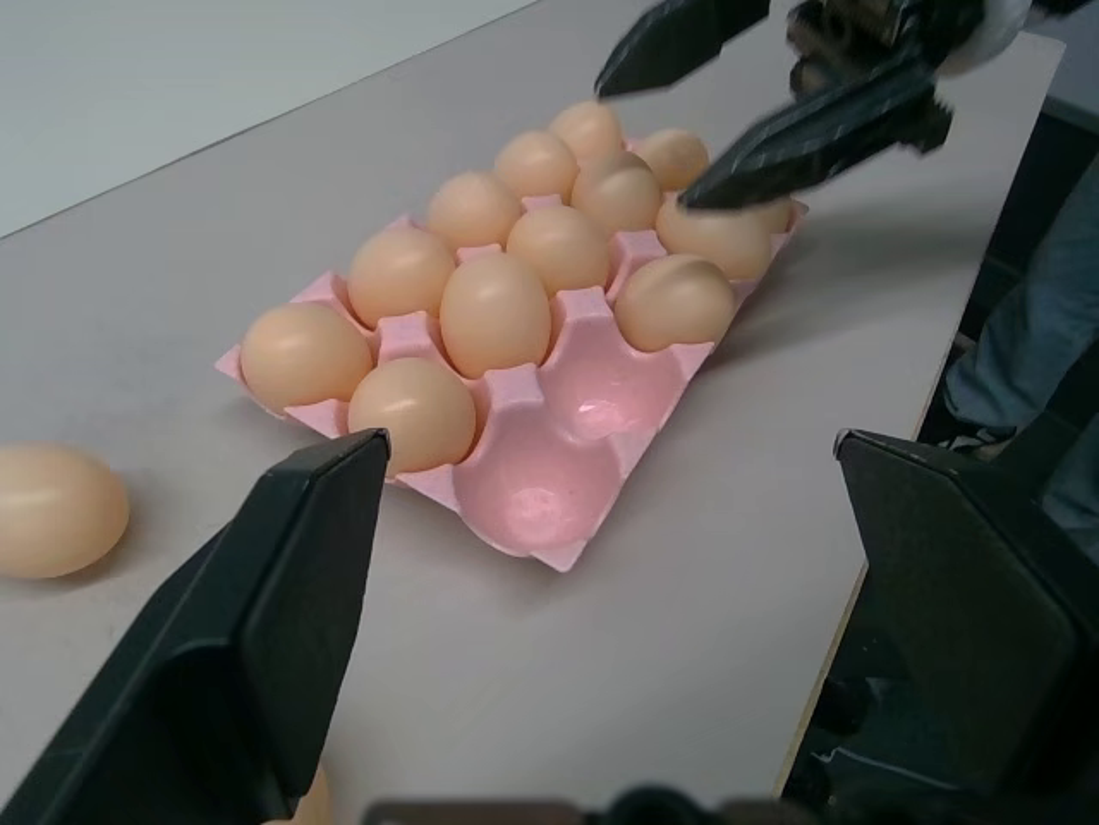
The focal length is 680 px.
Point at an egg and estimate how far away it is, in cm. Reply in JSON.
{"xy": [62, 499], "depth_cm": 18.2}
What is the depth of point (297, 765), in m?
0.070
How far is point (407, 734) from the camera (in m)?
0.173
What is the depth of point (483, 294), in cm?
22.1
